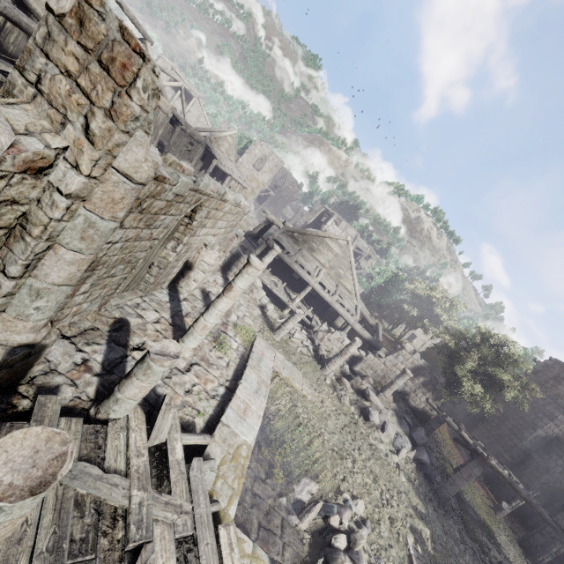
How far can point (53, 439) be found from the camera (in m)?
2.10

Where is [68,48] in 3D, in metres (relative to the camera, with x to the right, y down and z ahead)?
(-2.32, -2.54, 3.06)

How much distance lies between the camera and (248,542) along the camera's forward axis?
5875 mm

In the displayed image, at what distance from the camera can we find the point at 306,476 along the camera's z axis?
368 inches

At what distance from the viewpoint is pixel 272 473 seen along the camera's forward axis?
8.59 meters

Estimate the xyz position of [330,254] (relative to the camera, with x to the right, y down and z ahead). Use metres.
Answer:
(3.81, -2.20, 22.34)

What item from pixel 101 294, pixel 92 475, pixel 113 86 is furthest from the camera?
pixel 101 294

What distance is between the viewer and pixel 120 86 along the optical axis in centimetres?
310

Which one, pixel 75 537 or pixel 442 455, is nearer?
pixel 75 537

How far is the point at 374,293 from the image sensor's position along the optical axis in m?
33.3

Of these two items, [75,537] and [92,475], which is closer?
[75,537]

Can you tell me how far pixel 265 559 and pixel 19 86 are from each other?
28.8 feet

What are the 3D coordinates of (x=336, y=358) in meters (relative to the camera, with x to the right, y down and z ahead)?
(3.09, 4.35, 16.09)

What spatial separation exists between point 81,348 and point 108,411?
6.81 feet

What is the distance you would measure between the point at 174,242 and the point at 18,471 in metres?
8.27

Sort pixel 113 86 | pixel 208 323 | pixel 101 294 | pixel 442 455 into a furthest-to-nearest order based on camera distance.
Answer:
pixel 442 455
pixel 208 323
pixel 101 294
pixel 113 86

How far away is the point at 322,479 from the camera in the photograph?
9961 millimetres

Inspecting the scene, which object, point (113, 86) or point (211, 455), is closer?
point (113, 86)

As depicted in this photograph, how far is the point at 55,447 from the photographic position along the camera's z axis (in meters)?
2.07

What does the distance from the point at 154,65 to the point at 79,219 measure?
7.06ft

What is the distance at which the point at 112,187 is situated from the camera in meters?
3.70

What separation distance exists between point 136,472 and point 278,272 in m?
18.2

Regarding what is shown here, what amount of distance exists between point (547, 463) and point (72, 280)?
28.8 m
